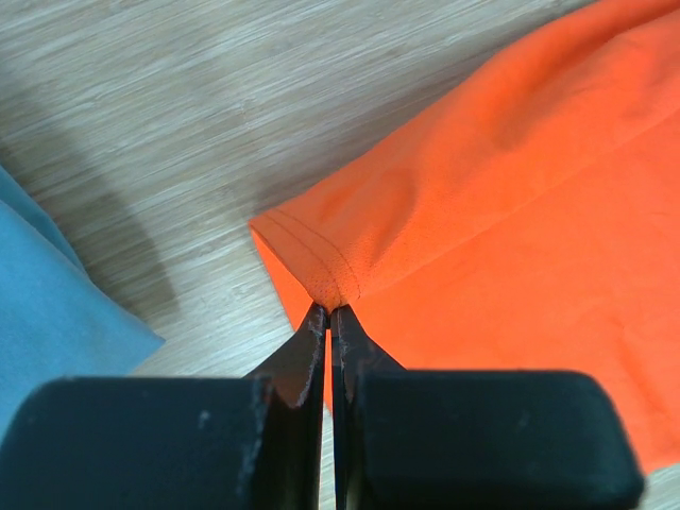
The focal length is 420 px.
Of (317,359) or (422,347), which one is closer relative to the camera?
(317,359)

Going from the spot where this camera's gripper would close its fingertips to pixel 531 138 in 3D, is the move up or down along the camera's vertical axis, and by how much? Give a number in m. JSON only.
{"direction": "up", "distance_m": 0.074}

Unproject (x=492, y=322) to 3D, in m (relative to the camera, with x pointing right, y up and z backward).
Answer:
(0.094, -0.040, -0.258)

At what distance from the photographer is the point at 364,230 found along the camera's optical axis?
6.10 inches

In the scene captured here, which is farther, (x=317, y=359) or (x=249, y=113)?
(x=249, y=113)

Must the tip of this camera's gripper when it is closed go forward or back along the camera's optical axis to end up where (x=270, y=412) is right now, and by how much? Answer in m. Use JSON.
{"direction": "back", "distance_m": 0.113}

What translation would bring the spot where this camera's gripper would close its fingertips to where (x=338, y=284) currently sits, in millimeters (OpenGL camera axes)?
(2, 9, 8)

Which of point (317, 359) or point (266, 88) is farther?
point (266, 88)

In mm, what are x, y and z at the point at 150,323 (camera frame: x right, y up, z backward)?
(-122, -42, -265)

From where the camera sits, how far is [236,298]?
0.879 ft

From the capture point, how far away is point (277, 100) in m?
0.246

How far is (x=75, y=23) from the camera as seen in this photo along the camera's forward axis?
22.6 centimetres

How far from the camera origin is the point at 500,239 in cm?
26.3

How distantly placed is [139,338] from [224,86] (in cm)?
15.0

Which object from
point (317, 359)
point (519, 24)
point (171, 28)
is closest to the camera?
point (317, 359)

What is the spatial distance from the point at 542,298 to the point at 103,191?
10.78 inches

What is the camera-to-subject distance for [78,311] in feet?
0.656

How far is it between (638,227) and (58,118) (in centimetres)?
35.8

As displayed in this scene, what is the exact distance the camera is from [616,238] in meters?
0.265

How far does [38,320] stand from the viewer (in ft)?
0.642

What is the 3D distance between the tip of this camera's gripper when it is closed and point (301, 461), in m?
0.092

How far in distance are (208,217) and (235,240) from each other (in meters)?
0.021

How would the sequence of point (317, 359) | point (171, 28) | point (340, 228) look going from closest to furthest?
point (317, 359) < point (340, 228) < point (171, 28)

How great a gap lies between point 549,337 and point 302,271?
0.194 metres

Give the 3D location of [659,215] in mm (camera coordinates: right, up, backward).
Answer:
(208, 28, -270)

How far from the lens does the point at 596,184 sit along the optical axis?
0.858 feet

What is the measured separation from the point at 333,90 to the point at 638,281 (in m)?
0.225
